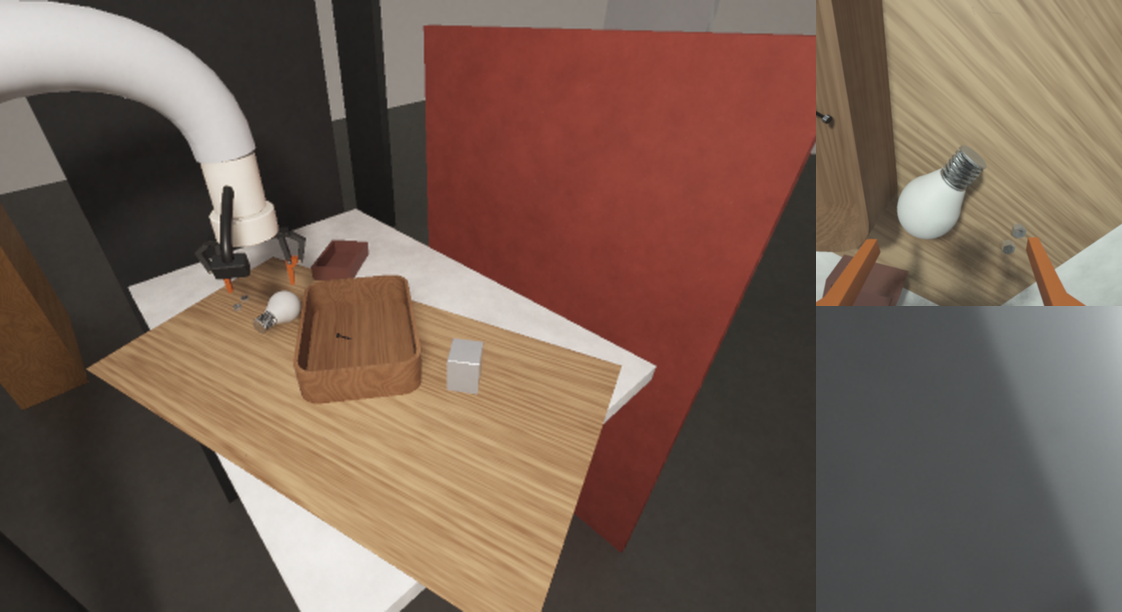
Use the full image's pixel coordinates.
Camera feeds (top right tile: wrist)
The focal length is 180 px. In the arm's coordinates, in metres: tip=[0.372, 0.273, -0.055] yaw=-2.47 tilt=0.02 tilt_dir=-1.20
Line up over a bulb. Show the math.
Bulb: at (939, 195)
Going straight down, the gripper lands at: (956, 206)
Gap right in the picture ≈ -0.011 m
Gap up in the picture ≈ 0.013 m
Picture right, in the arm's axes = (cos(yaw), sin(yaw)) = (cos(-2.47), sin(-2.47)) = (-0.783, -0.622)
Picture up, in the arm's axes = (-sin(yaw), cos(yaw)) = (0.622, -0.783)
Move = gap right * picture right + gap up * picture up = -0.011 * (-0.783, -0.622) + 0.013 * (0.622, -0.783) = (0.017, -0.003) m
New position = tip + move = (0.372, 0.273) + (0.017, -0.003) = (0.389, 0.270) m
Length of the move = sqrt(0.017^2 + (-0.003)^2) = 0.017 m
Lined up to begin with (within 0.02 m)? 0.017 < 0.02, so yes
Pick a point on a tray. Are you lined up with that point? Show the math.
Tray: at (875, 284)
Going straight down, the gripper lands at: (956, 206)
Gap right in the picture ≈ -0.090 m
Gap up in the picture ≈ -0.110 m
Picture right, in the arm's axes = (cos(yaw), sin(yaw)) = (cos(-2.47), sin(-2.47)) = (-0.783, -0.622)
Picture up, in the arm's axes = (-sin(yaw), cos(yaw)) = (0.622, -0.783)
Move = gap right * picture right + gap up * picture up = -0.090 * (-0.783, -0.622) + (-0.110) * (0.622, -0.783) = (0.002, 0.142) m
New position = tip + move = (0.372, 0.273) + (0.002, 0.142) = (0.374, 0.415) m
Length of the move = sqrt(0.002^2 + 0.142^2) = 0.142 m
Lined up (within 0.02 m)? 0.142 >= 0.02, so no
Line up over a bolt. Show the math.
Bolt: at (825, 118)
Going straight down, the gripper lands at: (956, 206)
Gap right in the picture ≈ -0.100 m
Gap up in the picture ≈ 0.062 m
Picture right, in the arm's axes = (cos(yaw), sin(yaw)) = (cos(-2.47), sin(-2.47)) = (-0.783, -0.622)
Picture up, in the arm's axes = (-sin(yaw), cos(yaw)) = (0.622, -0.783)
Move = gap right * picture right + gap up * picture up = -0.100 * (-0.783, -0.622) + 0.062 * (0.622, -0.783) = (0.117, 0.014) m
New position = tip + move = (0.372, 0.273) + (0.117, 0.014) = (0.489, 0.287) m
Length of the move = sqrt(0.117^2 + 0.014^2) = 0.118 m
Lined up to begin with (within 0.02 m)? 0.118 >= 0.02, so no
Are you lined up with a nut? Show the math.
Nut: at (1020, 232)
Going straight down, the gripper lands at: (956, 206)
Gap right in the picture ≈ 0.064 m
Gap up in the picture ≈ -0.062 m
Picture right, in the arm's axes = (cos(yaw), sin(yaw)) = (cos(-2.47), sin(-2.47)) = (-0.783, -0.622)
Picture up, in the arm's axes = (-sin(yaw), cos(yaw)) = (0.622, -0.783)
Move = gap right * picture right + gap up * picture up = 0.064 * (-0.783, -0.622) + (-0.062) * (0.622, -0.783) = (-0.089, 0.009) m
New position = tip + move = (0.372, 0.273) + (-0.089, 0.009) = (0.283, 0.282) m
Length of the move = sqrt((-0.089)^2 + 0.009^2) = 0.089 m
Lined up (within 0.02 m)? 0.089 >= 0.02, so no
